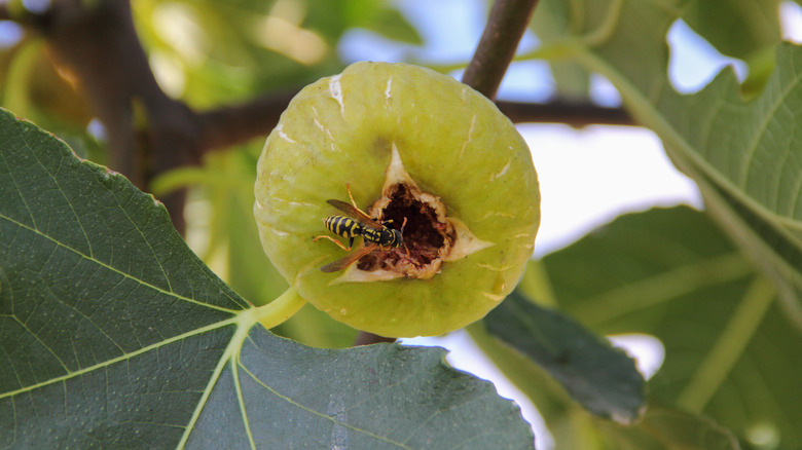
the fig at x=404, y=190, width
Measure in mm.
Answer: 48 mm
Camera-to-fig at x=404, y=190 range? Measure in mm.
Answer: 198 mm
